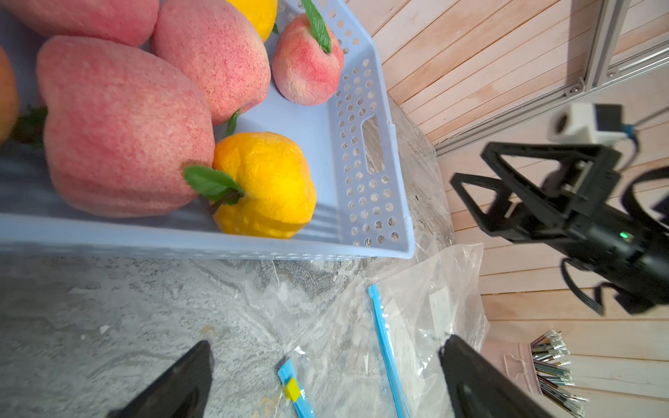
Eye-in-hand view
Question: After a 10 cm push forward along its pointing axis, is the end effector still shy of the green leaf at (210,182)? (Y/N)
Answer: N

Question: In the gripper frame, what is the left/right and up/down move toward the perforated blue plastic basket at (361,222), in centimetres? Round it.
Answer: right by 4 cm / down by 4 cm

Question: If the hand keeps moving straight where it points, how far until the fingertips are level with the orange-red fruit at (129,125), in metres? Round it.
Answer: 0.03 m

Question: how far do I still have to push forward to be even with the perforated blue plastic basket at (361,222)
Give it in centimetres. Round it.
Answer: 17 cm

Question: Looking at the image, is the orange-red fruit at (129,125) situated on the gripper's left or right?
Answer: left

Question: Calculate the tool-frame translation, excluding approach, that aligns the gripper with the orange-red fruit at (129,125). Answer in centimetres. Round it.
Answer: left by 8 cm / up by 8 cm

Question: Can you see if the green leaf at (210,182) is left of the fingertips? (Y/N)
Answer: Y

